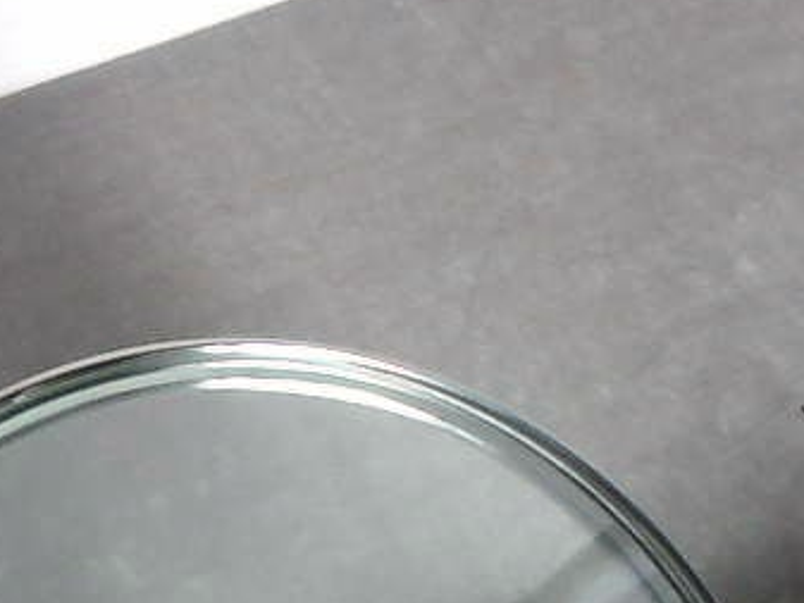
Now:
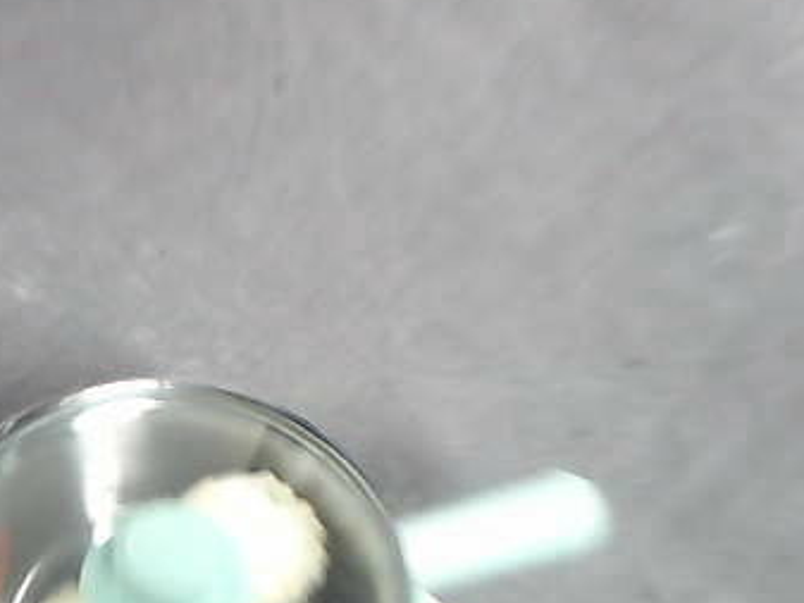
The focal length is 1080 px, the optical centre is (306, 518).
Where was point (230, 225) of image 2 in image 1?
out of view
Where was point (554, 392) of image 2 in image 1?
out of view
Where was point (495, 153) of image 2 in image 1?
out of view
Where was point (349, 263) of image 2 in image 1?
out of view
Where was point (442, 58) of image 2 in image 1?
out of view
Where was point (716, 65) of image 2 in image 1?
out of view
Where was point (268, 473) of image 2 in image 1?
out of view
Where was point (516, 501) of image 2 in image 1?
out of view
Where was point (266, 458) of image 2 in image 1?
out of view
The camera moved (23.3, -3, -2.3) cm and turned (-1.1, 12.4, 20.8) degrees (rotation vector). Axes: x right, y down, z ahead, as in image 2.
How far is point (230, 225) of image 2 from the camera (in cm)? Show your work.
In image 1: out of view, so can't triangulate
Estimated depth ≈ 55.9 cm
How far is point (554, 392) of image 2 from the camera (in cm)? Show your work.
In image 1: out of view, so can't triangulate
Estimated depth ≈ 54.8 cm
